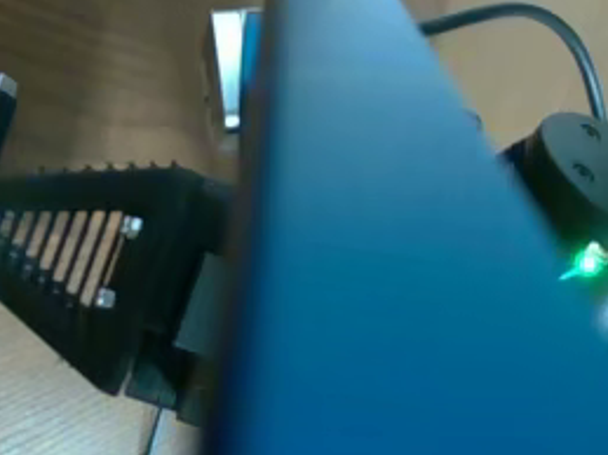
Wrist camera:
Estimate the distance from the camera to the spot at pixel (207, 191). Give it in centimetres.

Estimated at 22.2 centimeters.

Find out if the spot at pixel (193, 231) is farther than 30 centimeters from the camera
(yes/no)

No.

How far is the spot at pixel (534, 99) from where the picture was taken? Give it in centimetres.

It's roughly 96.2 centimeters from the lens.

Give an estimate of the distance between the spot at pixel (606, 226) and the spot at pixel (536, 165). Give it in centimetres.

I get 2.7 centimeters.

